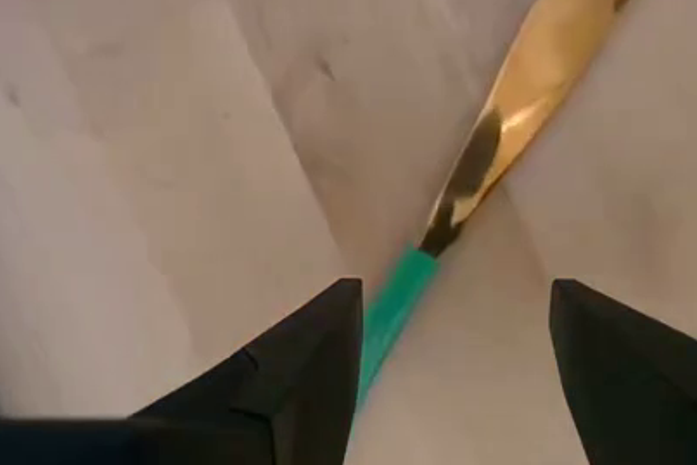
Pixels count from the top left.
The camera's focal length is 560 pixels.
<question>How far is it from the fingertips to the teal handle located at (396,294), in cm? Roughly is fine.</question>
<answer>4</answer>
